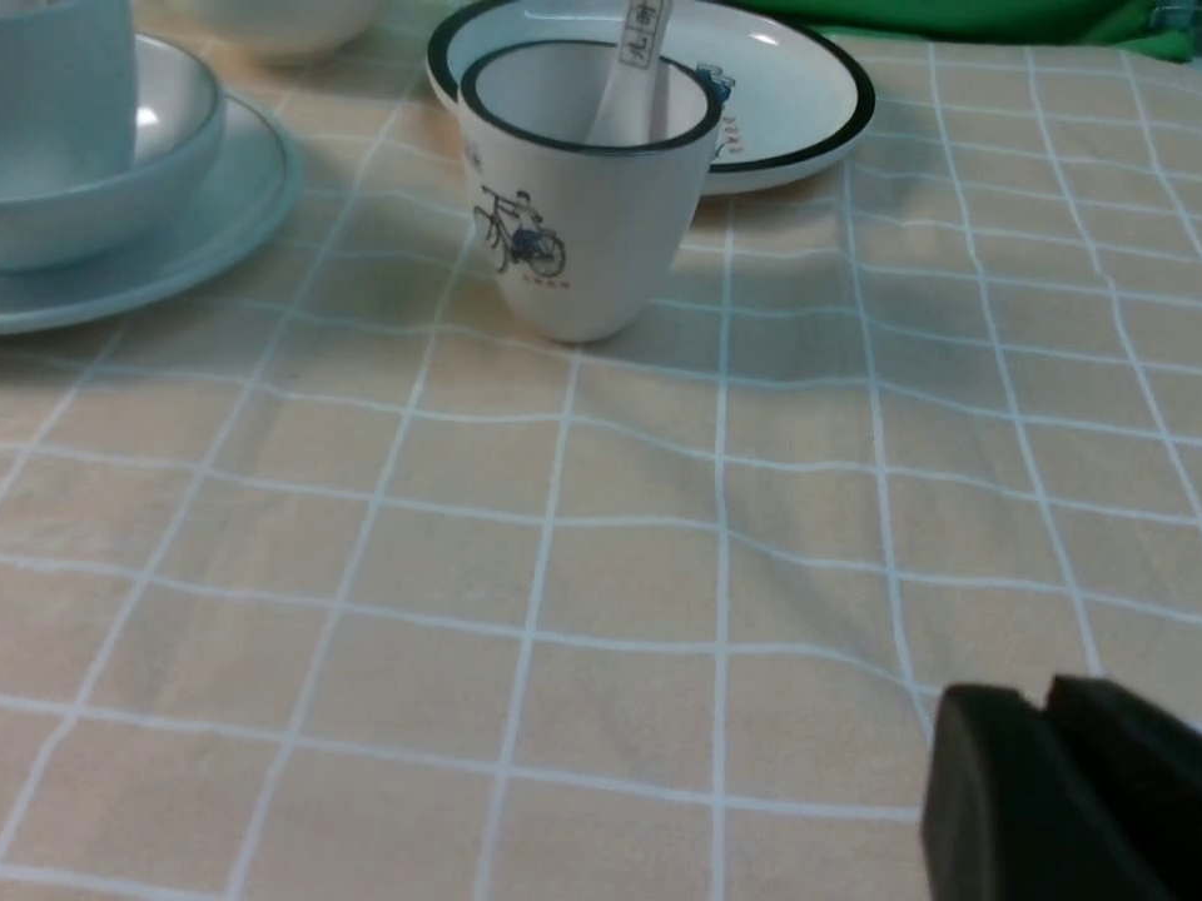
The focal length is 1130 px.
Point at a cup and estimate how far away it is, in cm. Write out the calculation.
Position in the image: (580, 204)
Endpoints: (468, 191), (701, 191)
Span in the image = 701 − 468 = 233 px
Actual span ≈ 6.9 cm
Distance from the camera = focal length × actual span ÷ span in the image = 1130 × 6.9 ÷ 233 = 33.5 cm
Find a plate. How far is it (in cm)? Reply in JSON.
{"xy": [791, 83], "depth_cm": 51.6}
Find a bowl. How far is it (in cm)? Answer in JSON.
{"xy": [8, 227], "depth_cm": 31.7}
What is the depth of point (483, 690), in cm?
26.8
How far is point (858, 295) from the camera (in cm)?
41.1
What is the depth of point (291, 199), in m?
0.391
